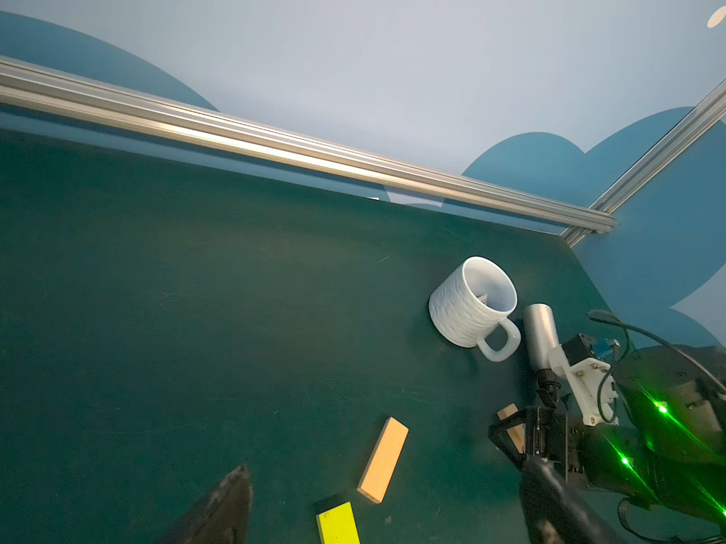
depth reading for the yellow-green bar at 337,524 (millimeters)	251
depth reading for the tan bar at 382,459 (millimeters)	297
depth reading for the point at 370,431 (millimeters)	321
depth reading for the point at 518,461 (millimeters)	303
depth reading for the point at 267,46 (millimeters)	396
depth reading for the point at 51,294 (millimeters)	307
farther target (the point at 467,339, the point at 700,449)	point at 467,339
